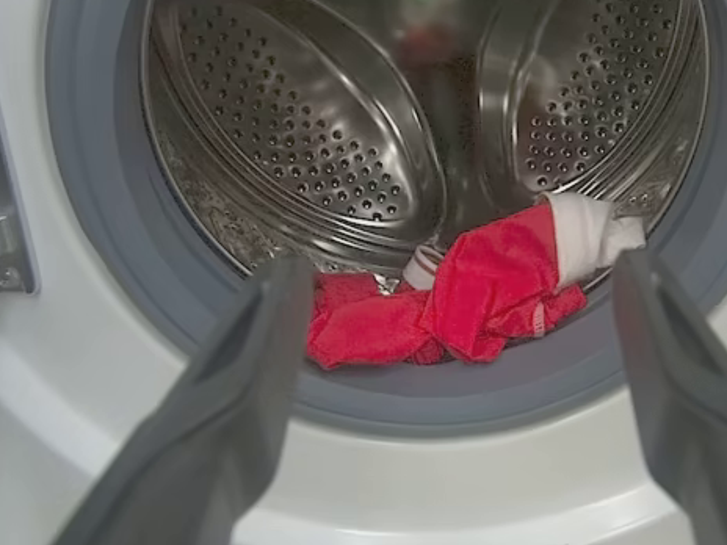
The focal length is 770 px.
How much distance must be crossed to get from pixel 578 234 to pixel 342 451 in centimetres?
17.9

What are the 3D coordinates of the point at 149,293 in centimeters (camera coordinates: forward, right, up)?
(38.2, -10.0, -1.0)

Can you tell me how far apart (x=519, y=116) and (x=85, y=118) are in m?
0.437

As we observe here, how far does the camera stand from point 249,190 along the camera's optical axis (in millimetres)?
756

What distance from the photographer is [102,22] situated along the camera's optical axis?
321 millimetres

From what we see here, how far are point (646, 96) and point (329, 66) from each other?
292 mm

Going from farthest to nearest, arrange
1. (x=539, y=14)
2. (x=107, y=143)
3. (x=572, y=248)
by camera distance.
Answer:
(x=539, y=14)
(x=572, y=248)
(x=107, y=143)

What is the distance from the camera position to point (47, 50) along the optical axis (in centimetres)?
32.9

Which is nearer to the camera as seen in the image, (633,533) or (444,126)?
(633,533)

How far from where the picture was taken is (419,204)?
74.4 cm

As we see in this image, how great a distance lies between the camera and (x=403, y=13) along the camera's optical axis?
65.8 centimetres

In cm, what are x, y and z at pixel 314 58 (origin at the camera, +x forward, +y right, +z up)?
(68.8, -4.2, 19.2)

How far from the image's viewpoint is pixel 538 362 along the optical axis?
41.5 cm

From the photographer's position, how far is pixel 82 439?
0.420 m

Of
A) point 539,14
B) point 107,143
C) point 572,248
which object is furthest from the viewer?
point 539,14

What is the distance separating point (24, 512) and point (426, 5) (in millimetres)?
479

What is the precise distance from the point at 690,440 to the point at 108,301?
0.352 meters

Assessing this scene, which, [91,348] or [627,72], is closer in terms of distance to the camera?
[91,348]

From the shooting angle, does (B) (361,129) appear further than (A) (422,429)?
Yes

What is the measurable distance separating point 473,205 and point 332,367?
1.149ft

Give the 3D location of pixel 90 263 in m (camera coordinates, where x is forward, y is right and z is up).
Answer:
(0.380, -0.127, 0.004)

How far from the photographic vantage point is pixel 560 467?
0.425m

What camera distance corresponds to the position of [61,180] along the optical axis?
0.361 m
